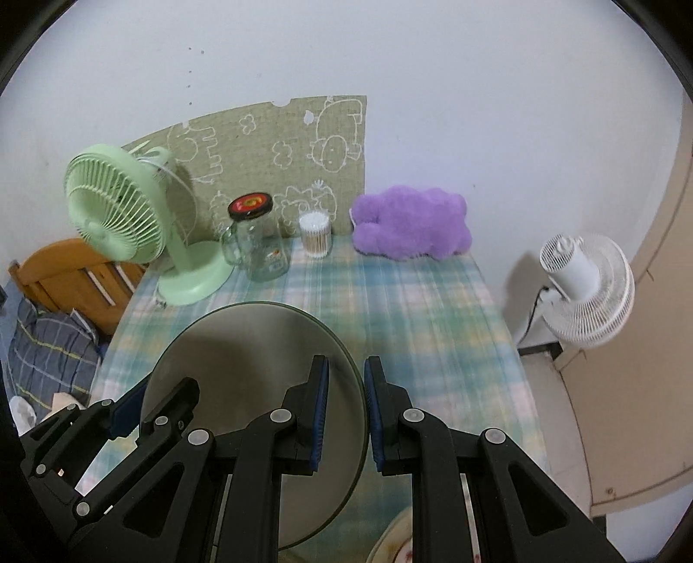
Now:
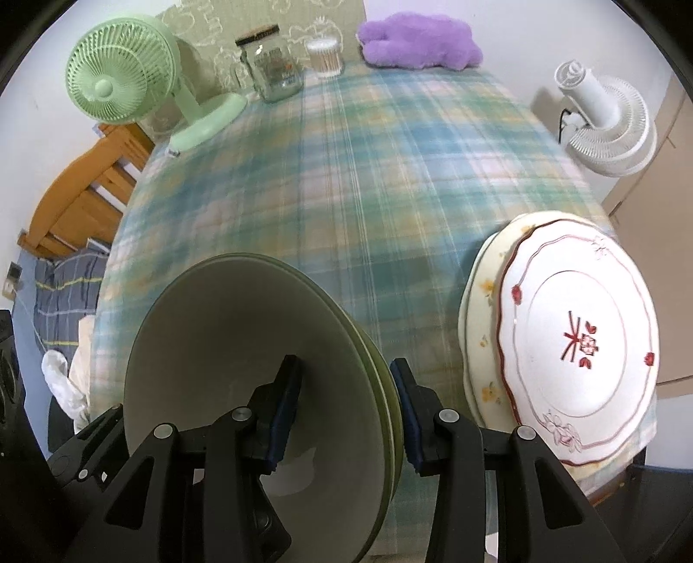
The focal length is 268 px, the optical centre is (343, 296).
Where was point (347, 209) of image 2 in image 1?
hidden
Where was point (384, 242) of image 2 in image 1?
hidden
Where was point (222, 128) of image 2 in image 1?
[207, 296]
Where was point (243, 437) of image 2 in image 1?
on the gripper
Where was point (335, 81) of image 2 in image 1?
[320, 267]
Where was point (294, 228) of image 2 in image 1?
hidden
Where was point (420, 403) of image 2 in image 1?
on the gripper
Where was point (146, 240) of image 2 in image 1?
hidden
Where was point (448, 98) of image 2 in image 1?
[422, 314]
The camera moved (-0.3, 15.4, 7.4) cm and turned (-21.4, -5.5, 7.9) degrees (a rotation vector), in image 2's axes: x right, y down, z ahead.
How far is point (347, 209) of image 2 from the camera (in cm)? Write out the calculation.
Match in image 1: hidden, so can't triangulate
Depth ≈ 24.1 cm
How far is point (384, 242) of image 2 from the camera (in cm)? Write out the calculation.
Match in image 1: hidden, so can't triangulate
Depth ≈ 22.2 cm
